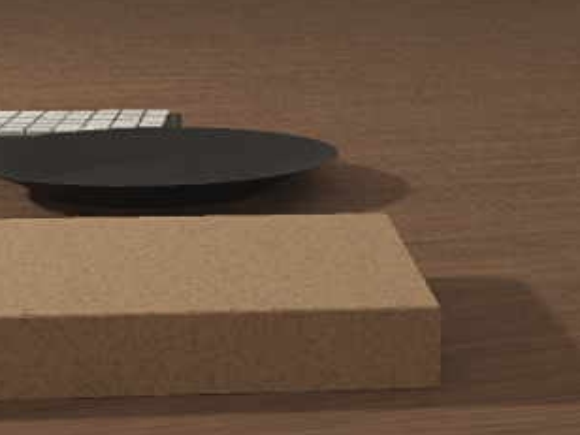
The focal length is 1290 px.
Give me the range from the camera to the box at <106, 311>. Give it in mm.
418 millimetres.

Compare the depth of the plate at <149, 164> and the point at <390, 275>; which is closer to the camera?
The point at <390, 275>.

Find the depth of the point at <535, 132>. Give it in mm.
1013 millimetres.

